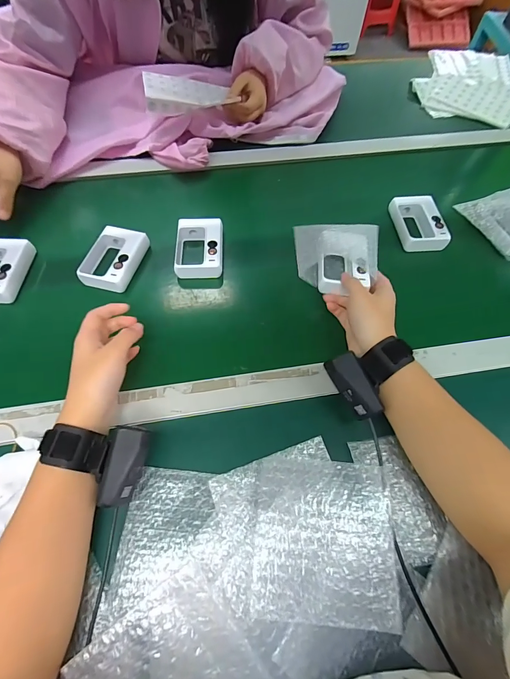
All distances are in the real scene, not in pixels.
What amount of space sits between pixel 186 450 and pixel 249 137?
0.550m

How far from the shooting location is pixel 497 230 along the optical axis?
19.26 inches

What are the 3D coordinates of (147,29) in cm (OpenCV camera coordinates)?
(-19.4, -56.2, 60.3)

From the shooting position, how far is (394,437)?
0.358m

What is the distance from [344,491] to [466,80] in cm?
85.5

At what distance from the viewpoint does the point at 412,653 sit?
10.88 inches

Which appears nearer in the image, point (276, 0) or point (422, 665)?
point (422, 665)

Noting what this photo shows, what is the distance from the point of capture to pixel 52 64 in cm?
58.5

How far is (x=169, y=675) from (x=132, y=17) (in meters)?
0.900

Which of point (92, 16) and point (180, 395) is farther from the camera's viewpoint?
point (92, 16)

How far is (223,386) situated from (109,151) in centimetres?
48.0

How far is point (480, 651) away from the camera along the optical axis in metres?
0.270

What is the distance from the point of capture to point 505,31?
104.1 cm

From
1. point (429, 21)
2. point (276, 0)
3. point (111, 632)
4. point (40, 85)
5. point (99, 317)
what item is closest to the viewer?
point (111, 632)

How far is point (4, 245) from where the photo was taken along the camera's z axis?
465 millimetres

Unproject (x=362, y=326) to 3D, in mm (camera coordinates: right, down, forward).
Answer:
(121, -14, 373)

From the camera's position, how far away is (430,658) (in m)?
0.271

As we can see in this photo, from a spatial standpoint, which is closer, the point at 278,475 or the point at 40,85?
the point at 278,475

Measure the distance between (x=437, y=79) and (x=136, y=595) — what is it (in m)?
0.993

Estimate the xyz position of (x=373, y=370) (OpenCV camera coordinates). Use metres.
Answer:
(0.125, 0.033, 0.350)

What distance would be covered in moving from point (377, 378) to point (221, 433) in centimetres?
20.7

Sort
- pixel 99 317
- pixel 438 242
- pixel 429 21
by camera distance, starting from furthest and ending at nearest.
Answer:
pixel 429 21 > pixel 438 242 > pixel 99 317

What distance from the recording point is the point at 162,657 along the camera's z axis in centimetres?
25.6
